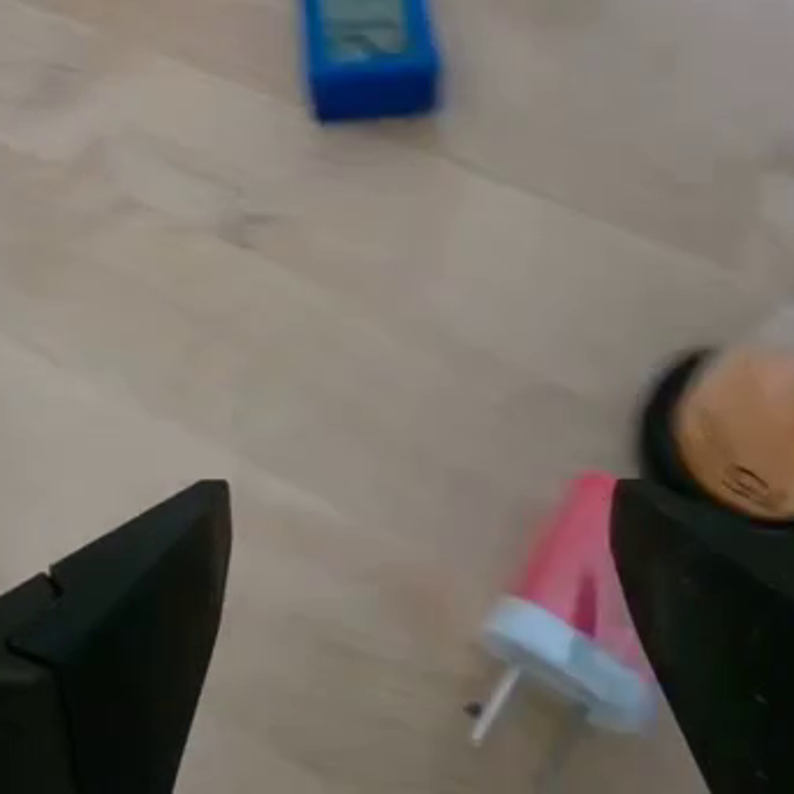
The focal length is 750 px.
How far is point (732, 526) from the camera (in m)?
0.09
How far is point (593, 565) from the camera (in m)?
0.13
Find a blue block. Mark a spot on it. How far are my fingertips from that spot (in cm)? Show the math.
Where the fingertips would meet: pixel (420, 506), depth ≈ 10.9 cm
Blue block: pixel (366, 15), depth ≈ 20.8 cm
Ahead = object depth − fingertip depth = 20.8 − 10.9 = 9.9 cm
Right of the fingertips ≈ -0.5 cm
Down from the fingertips ≈ -12.0 cm
Total distance = √(ahead² + right² + down²) = √(9.9² + (-0.5)² + (-12.0)²) = 15.6 cm
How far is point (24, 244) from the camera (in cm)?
19.8
